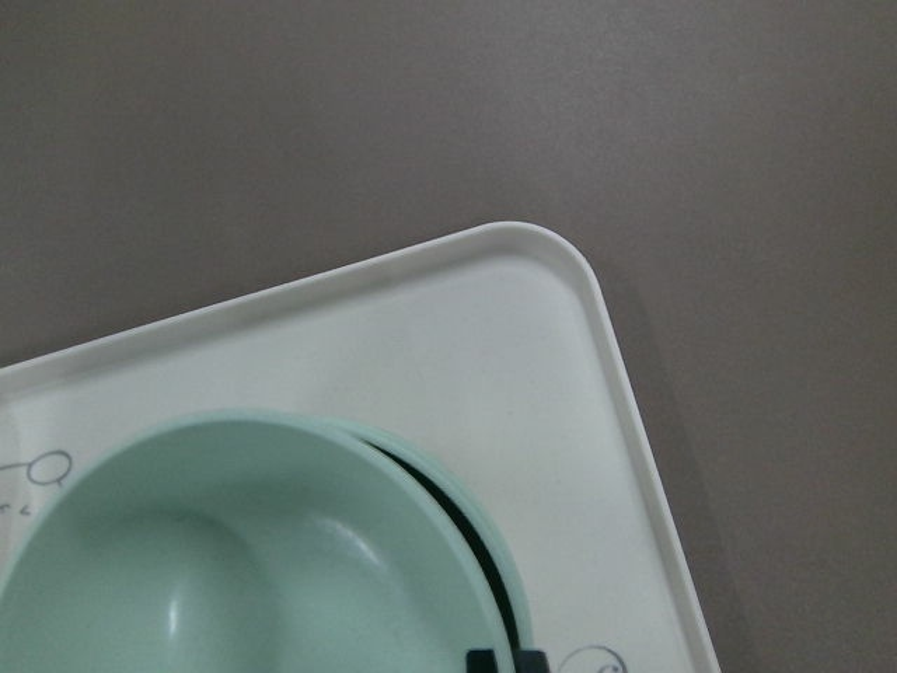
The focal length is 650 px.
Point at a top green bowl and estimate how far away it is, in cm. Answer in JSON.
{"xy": [238, 543], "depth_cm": 21.8}
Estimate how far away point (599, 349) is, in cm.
24.0
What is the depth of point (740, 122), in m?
0.249
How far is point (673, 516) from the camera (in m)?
0.236
